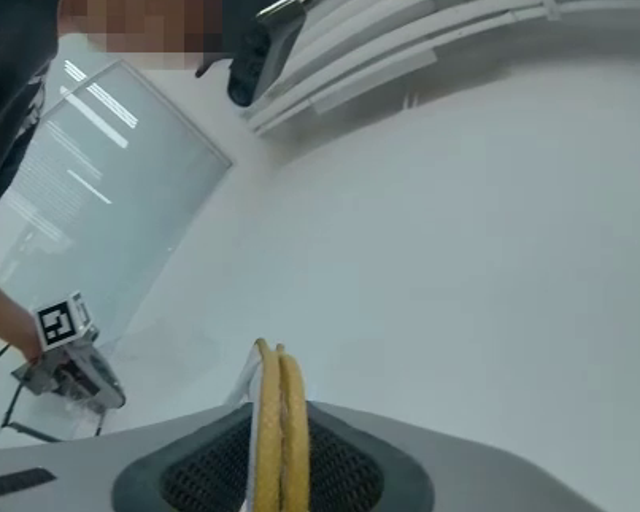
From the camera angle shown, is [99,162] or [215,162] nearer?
[99,162]

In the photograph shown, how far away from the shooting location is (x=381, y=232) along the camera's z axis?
2.696 feet

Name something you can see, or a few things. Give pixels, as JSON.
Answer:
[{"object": "plain white wall", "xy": [537, 199]}, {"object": "glass panel", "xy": [118, 183]}]

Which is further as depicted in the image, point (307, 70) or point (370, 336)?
point (307, 70)

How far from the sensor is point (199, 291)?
1342 millimetres

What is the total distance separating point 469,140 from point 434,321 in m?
0.760

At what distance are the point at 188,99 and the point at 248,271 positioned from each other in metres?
1.417

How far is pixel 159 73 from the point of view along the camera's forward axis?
130.3 cm

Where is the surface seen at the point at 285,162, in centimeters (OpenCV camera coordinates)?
(-28.0, -79.3, 198.0)

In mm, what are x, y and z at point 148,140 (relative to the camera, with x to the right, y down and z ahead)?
(-1072, -785, 1257)

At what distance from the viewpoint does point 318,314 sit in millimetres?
743

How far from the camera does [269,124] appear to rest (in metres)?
1.799

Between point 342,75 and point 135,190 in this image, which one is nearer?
point 135,190

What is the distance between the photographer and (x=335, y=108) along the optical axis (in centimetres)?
196.0

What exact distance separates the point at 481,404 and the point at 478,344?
0.124 m

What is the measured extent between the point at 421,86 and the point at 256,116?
1.222m

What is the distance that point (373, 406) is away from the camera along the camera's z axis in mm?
480

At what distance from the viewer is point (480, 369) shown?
16.59 inches
